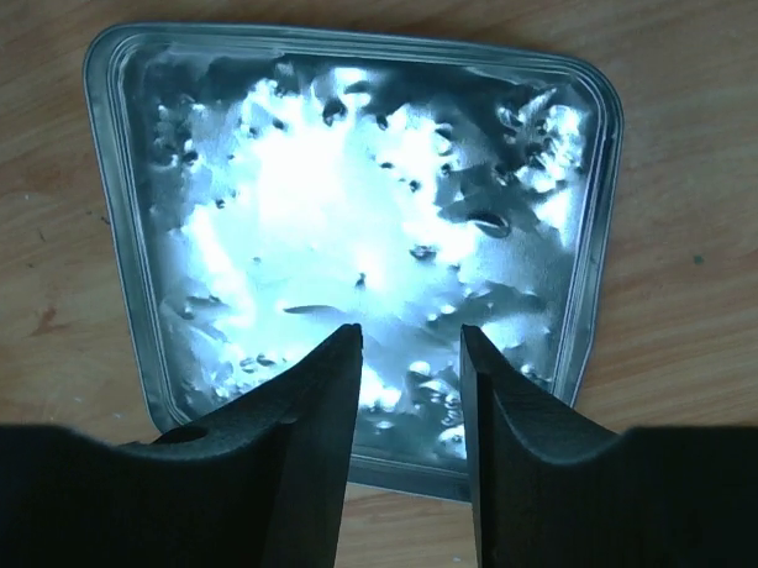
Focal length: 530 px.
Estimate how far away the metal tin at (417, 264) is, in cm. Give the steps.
Actual size ~ 19.7 cm
Endpoints: (112, 225), (596, 288)
Size in the image = sqrt((596 - 112)**2 + (288 - 225)**2) = 488 px
Depth = focal length * actual size / size in the image = 530 * 19.7 / 488 = 21.4 cm
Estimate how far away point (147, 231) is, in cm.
21.8
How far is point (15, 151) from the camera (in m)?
0.214
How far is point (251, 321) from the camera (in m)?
0.228
